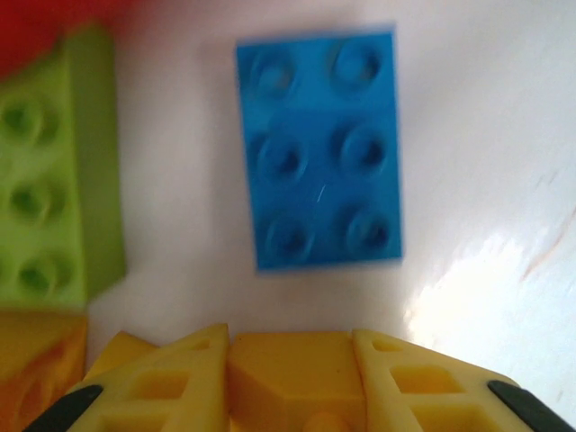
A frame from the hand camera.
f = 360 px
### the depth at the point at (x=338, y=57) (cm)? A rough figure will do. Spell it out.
seven centimetres

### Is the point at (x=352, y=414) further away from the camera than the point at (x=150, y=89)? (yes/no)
no

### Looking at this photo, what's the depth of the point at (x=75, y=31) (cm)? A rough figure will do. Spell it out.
seven centimetres

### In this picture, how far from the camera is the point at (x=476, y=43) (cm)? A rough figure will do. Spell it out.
nine centimetres

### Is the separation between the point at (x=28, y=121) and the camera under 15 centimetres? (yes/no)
yes

